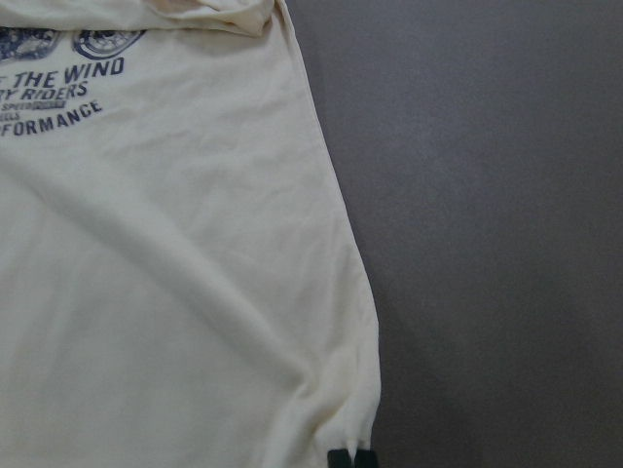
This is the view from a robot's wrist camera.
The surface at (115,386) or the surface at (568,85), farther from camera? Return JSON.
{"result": "surface at (568,85)"}
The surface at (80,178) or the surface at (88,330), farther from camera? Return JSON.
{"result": "surface at (80,178)"}
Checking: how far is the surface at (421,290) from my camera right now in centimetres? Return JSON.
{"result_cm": 20.6}
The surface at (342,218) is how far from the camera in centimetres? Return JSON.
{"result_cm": 22.6}
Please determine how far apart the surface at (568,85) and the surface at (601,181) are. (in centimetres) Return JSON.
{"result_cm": 6.4}
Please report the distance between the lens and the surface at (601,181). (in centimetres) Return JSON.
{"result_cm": 22.2}
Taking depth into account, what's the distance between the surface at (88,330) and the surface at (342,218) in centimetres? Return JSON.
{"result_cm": 13.3}
